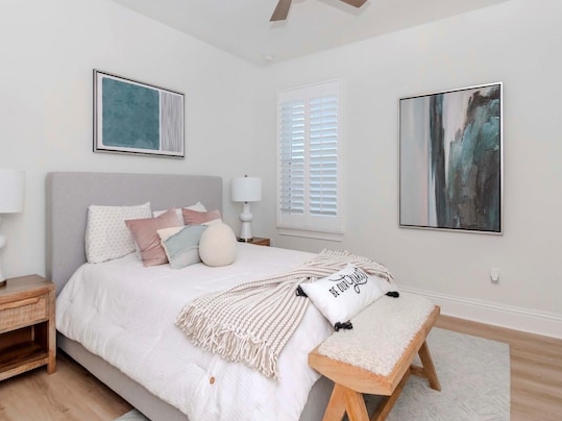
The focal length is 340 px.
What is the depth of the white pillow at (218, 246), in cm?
235.4
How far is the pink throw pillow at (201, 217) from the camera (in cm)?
297.3
